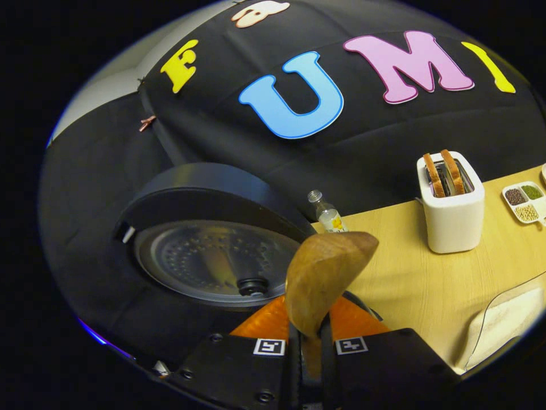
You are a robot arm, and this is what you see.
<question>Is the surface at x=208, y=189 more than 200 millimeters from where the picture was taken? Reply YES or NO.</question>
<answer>NO.</answer>
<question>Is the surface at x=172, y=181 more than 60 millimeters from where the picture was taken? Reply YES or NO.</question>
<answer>YES.</answer>
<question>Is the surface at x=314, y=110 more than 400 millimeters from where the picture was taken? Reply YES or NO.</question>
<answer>YES.</answer>
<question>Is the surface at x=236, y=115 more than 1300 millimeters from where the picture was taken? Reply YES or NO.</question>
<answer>NO.</answer>
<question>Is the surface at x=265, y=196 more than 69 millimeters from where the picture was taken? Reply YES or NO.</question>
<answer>YES.</answer>
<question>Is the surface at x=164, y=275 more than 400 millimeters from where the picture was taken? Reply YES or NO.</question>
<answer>NO.</answer>
